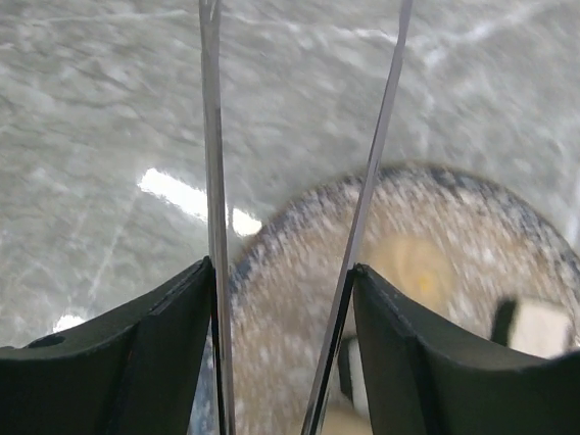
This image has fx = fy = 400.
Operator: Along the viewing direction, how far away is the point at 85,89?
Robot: Approximately 25.0 centimeters.
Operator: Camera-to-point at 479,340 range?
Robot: Maybe 7.9 centimeters.
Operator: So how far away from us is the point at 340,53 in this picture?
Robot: I'd estimate 27.2 centimeters.
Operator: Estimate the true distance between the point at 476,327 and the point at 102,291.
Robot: I get 23.7 centimeters.
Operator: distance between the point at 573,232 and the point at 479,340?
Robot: Straight line: 26.3 centimeters.
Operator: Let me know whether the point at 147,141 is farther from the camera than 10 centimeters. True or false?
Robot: true
